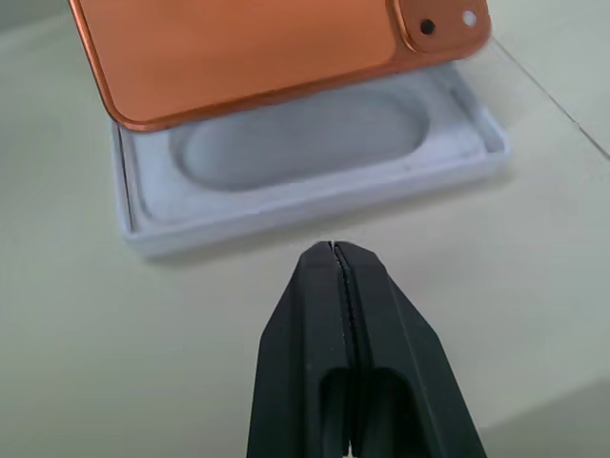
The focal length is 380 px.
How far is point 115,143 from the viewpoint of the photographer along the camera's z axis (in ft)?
0.637

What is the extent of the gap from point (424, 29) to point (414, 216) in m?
0.085

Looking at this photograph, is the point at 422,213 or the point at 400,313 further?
the point at 422,213

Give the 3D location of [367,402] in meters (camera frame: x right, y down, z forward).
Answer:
(0.011, 0.028, 0.060)

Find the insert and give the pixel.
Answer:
[315,143]

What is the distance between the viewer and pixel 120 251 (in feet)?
0.566

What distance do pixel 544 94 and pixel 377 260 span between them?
9.47 inches

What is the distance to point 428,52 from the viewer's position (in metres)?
0.162

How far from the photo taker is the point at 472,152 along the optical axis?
0.214 meters

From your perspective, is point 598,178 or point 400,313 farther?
point 598,178

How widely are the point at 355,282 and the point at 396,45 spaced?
0.126 meters

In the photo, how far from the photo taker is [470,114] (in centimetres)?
22.7

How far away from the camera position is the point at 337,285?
7.3 centimetres

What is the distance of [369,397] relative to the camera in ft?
0.197

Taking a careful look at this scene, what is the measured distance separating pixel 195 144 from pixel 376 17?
0.108 m

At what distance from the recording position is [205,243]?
17.6 centimetres

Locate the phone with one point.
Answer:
(258,57)

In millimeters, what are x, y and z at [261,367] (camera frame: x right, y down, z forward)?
(-6, 23, 62)

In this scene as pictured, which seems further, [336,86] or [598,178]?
[598,178]
